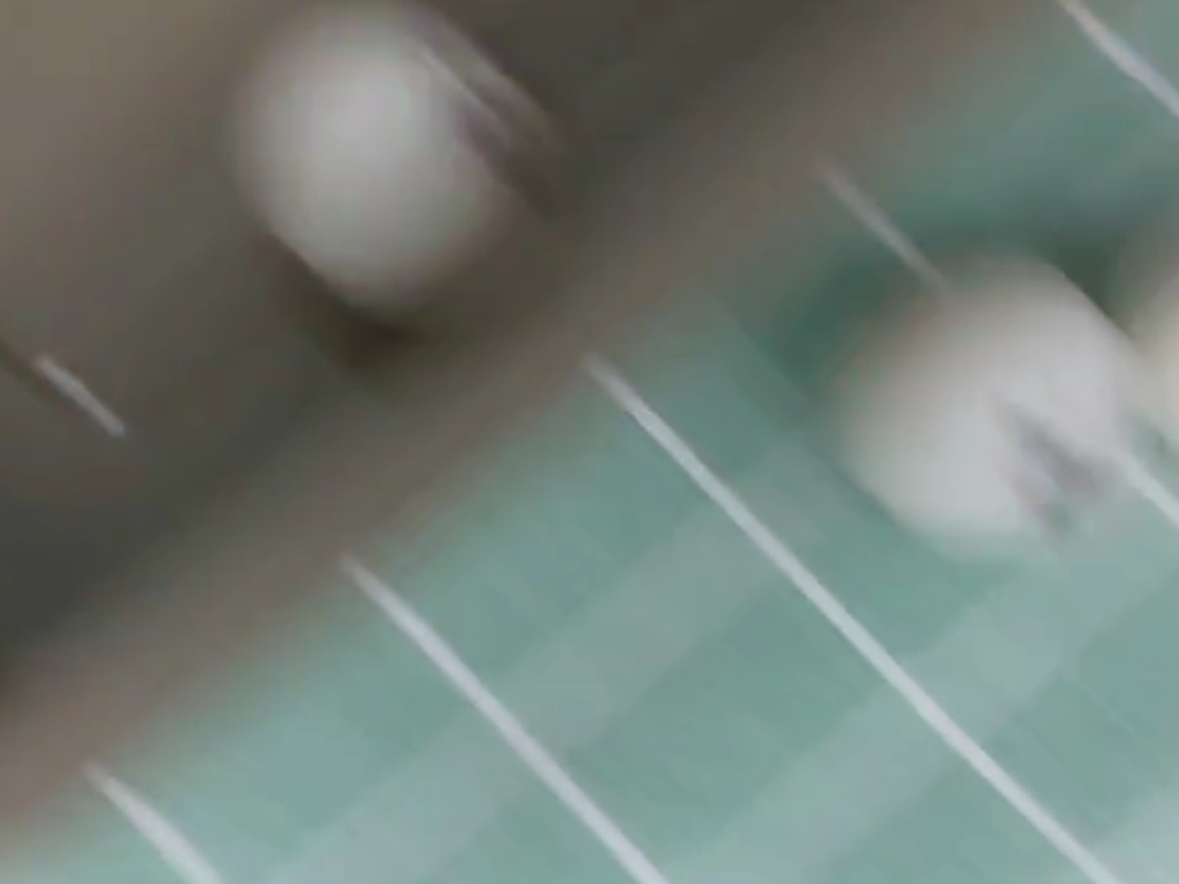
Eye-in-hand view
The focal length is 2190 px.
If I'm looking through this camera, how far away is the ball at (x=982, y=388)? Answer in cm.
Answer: ~30.3 cm.
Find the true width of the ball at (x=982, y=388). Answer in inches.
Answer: ~1.6 in.
